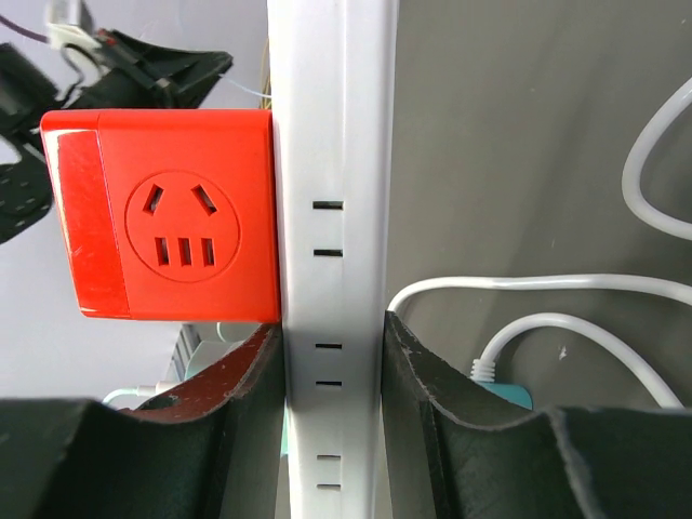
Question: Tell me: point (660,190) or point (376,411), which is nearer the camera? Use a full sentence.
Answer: Between point (660,190) and point (376,411), the one that comes first in depth is point (376,411).

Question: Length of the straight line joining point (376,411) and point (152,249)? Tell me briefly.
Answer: From point (376,411) to point (152,249) it is 8.4 centimetres.

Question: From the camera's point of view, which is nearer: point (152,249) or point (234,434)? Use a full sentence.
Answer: In this photo, of point (152,249) and point (234,434), the one closer to the camera is point (234,434).

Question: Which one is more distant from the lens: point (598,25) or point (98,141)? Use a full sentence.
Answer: In terms of distance to the camera, between point (598,25) and point (98,141) the larger belongs to point (598,25).

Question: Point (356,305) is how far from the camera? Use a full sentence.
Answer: Relative to the camera, point (356,305) sits at a depth of 11.9 centimetres.

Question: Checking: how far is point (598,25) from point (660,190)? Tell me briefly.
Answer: distance from point (598,25) to point (660,190) is roughly 10.3 centimetres

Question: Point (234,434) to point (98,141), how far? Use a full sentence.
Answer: The direct distance between point (234,434) and point (98,141) works out to 8.7 centimetres.

